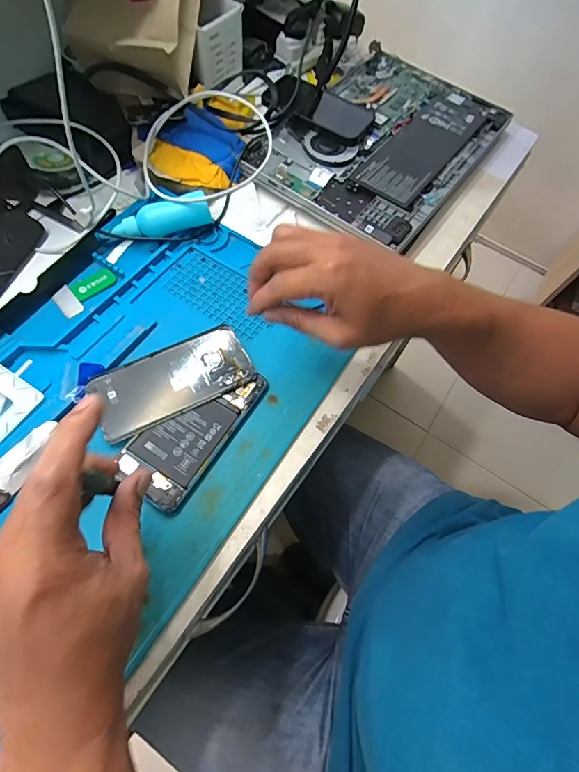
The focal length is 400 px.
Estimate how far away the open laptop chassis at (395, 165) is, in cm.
56.1
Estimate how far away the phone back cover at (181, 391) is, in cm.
38.5
